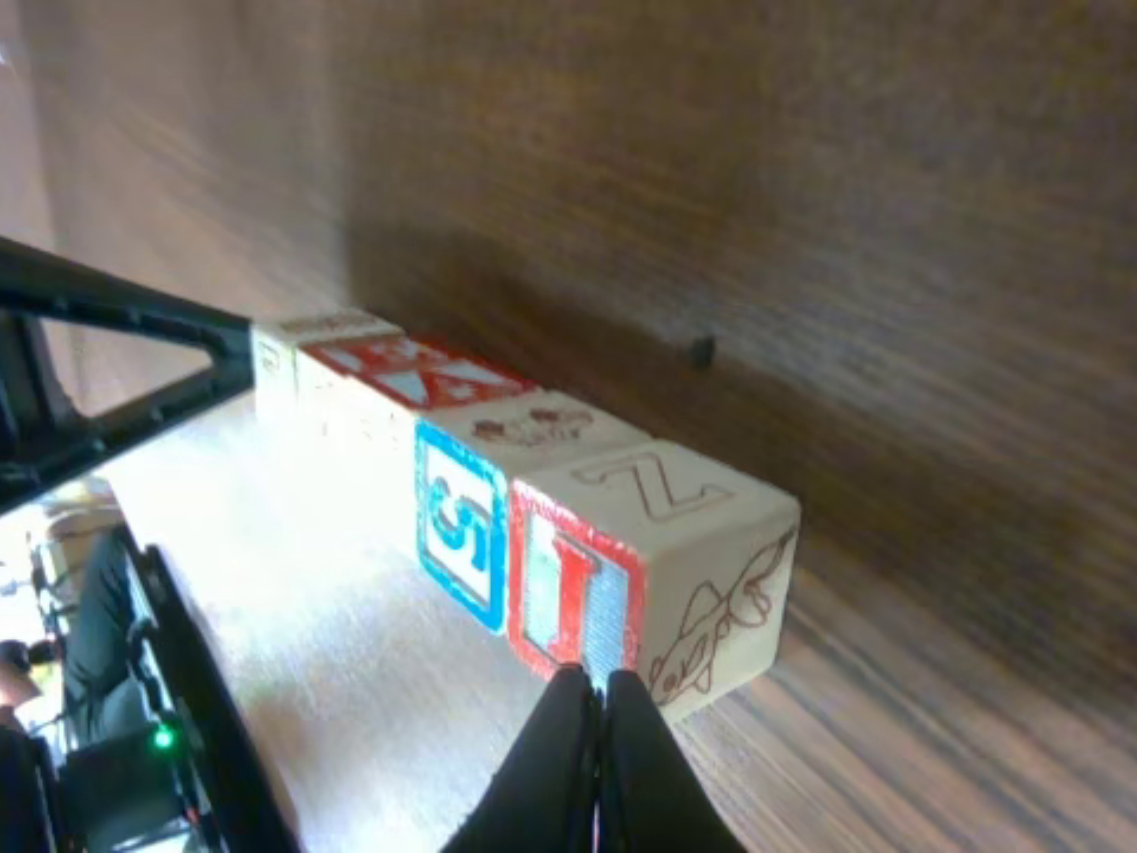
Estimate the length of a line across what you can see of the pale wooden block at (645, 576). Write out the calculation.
Physical size ≈ 4.1 cm
Edge pixels: (512, 551), (783, 602)
Size in the image = sqrt((783 - 512)^2 + (602 - 551)^2) = 276 px
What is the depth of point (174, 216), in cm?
37.9
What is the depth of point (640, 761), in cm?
6.8
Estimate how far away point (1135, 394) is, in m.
0.08
